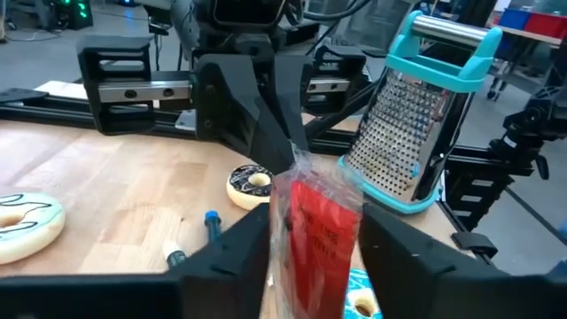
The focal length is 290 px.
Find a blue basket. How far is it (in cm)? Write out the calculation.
Location: (515, 18)
Opposite edges: (502, 16), (527, 21)
Size in the image = √((527 − 502)² + (21 − 16)²) = 25 px
Real size ≈ 29.0 cm
Depth = focal length × real size / size in the image = 290 × 29.0 / 25 = 336.4 cm
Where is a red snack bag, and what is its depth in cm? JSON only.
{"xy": [315, 200], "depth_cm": 9.0}
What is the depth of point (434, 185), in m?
0.42
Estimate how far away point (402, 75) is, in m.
0.37
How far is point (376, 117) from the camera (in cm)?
41.3
